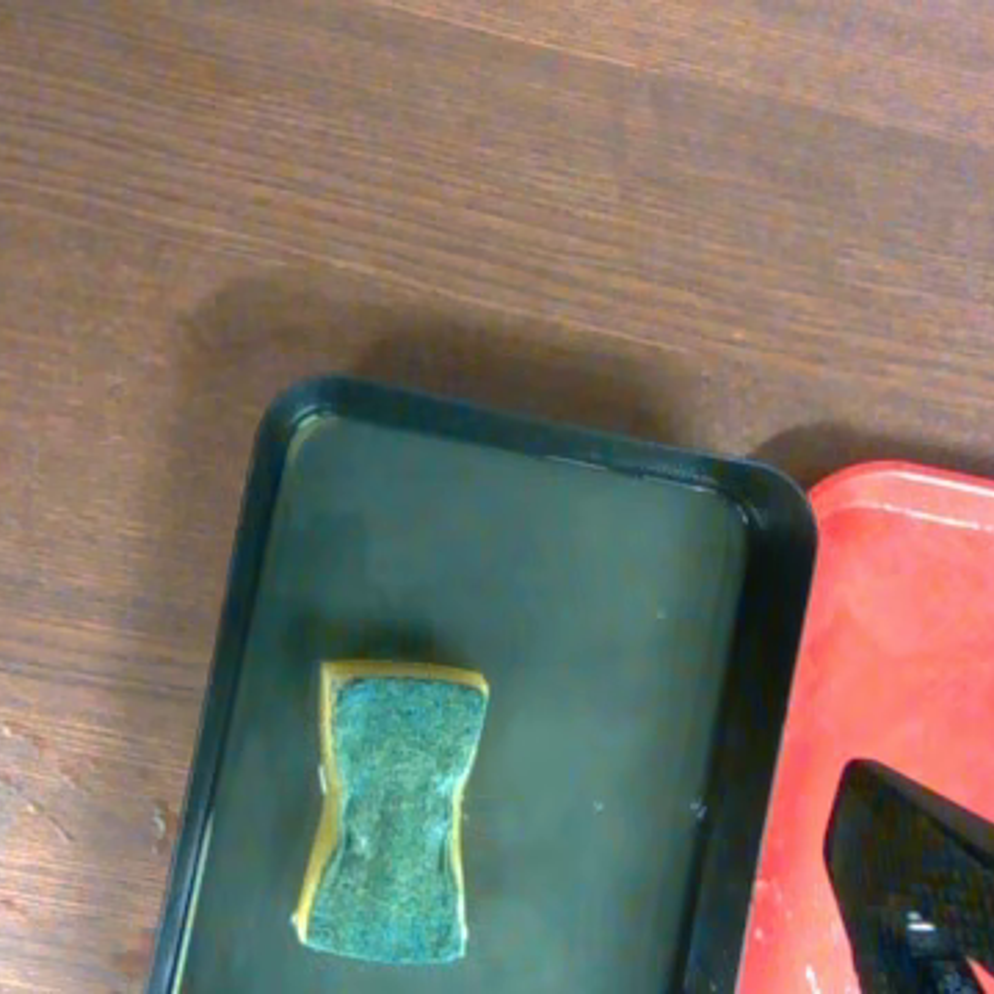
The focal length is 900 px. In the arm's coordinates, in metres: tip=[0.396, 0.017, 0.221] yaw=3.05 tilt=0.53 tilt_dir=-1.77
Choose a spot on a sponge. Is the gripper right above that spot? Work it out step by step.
Sponge: at (393, 810)
Going straight down, the gripper lands at: (351, 640)
Error right in the picture ≈ 0.014 m
Error up in the picture ≈ -0.054 m
Picture right, in the arm's axes = (cos(yaw), sin(yaw)) = (cos(3.05), sin(3.05)) = (-0.996, 0.091)
Picture up, in the arm's axes = (-sin(yaw), cos(yaw)) = (-0.091, -0.996)
Move = error right × picture right + error up × picture up = 0.014 × (-0.996, 0.091) + (-0.054) × (-0.091, -0.996) = (-0.009, 0.055) m
Target = tip + move = (0.396, 0.017) + (-0.009, 0.055) = (0.387, 0.072) m
Length of the move = √((-0.009)² + 0.055²) = 0.056 m
Lined up (within 0.02 m)? 0.056 ≥ 0.02, so no
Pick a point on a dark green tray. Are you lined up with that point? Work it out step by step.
Dark green tray: at (617, 636)
Going straight down, the gripper lands at: (351, 640)
Error right in the picture ≈ 0.097 m
Error up in the picture ≈ 0.002 m
Picture right, in the arm's axes = (cos(yaw), sin(yaw)) = (cos(3.05), sin(3.05)) = (-0.996, 0.091)
Picture up, in the arm's axes = (-sin(yaw), cos(yaw)) = (-0.091, -0.996)
Move = error right × picture right + error up × picture up = 0.097 × (-0.996, 0.091) + 0.002 × (-0.091, -0.996) = (-0.097, 0.007) m
Target = tip + move = (0.396, 0.017) + (-0.097, 0.007) = (0.299, 0.024) m
Length of the move = √((-0.097)² + 0.007²) = 0.097 m
Lined up (within 0.02 m)? 0.097 ≥ 0.02, so no
